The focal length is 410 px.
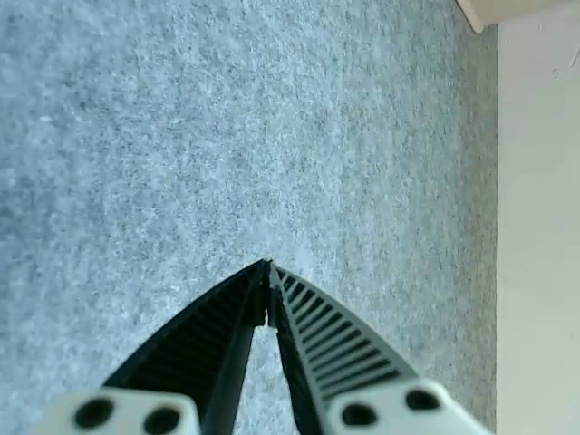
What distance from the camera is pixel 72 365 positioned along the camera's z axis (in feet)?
0.384

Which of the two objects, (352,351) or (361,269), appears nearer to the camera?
(352,351)

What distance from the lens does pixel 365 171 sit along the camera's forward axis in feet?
0.777

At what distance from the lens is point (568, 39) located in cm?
42.4

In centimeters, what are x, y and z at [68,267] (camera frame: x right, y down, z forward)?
(-6.3, 1.4, 11.7)

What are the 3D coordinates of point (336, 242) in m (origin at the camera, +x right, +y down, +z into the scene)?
(0.025, 0.013, 0.213)

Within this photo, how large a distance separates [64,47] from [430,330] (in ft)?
0.918

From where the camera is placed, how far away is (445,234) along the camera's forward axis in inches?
12.88

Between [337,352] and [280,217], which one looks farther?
[280,217]

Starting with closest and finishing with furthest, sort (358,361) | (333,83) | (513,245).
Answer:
(358,361), (333,83), (513,245)

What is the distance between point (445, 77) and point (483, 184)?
127 millimetres

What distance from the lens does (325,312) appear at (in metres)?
0.104

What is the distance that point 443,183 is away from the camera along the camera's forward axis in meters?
0.327

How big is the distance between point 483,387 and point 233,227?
0.351 meters

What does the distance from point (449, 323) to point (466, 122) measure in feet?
0.586

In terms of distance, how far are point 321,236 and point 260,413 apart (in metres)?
0.084

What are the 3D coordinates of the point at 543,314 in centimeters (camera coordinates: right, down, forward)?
(25.8, 9.8, 41.7)

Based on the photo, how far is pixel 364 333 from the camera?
97 millimetres

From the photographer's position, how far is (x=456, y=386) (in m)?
0.338

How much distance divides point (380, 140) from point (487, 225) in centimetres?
22.3

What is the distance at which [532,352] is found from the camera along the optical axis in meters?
0.419

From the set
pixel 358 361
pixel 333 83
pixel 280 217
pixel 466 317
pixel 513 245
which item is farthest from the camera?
pixel 513 245

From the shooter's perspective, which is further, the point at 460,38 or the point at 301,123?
the point at 460,38
